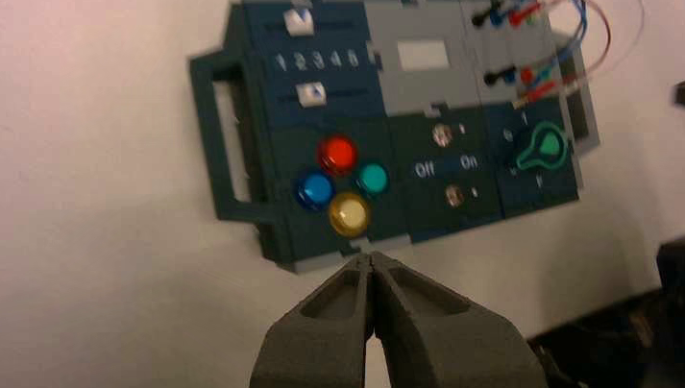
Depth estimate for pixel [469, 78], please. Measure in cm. About 37.3 cm.
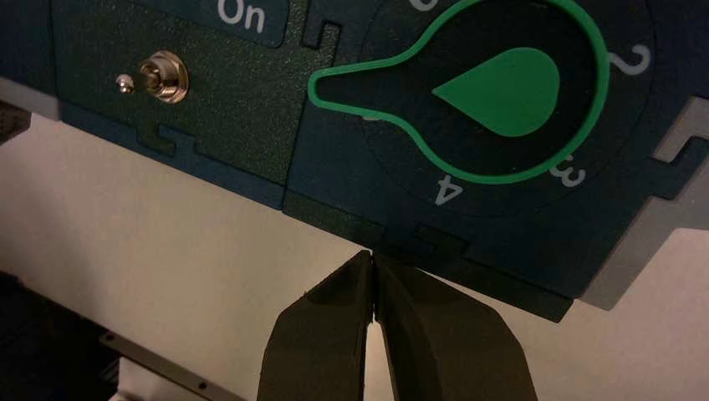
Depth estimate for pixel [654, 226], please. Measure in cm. About 9.8 cm.
